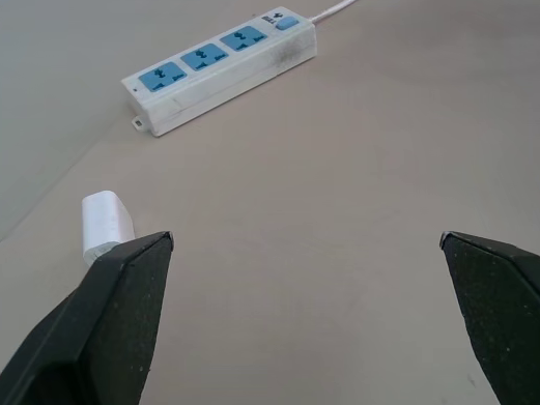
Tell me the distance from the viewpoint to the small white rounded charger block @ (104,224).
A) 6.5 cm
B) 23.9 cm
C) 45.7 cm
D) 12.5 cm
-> B
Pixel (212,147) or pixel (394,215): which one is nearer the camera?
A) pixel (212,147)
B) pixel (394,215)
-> B
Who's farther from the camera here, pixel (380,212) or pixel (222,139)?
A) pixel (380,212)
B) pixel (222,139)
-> B
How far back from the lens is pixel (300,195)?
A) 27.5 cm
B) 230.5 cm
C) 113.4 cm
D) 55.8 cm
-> A
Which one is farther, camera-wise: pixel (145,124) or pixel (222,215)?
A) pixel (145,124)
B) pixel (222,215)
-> A
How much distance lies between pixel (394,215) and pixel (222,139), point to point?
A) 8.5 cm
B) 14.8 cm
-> B
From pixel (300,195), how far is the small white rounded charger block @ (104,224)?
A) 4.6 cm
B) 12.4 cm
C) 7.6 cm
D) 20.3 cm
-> B
